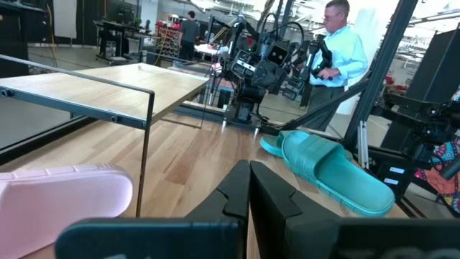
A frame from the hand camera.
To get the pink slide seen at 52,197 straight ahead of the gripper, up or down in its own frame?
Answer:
down
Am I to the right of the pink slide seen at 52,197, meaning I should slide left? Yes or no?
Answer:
yes
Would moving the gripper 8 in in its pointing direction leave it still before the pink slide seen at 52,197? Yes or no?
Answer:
no
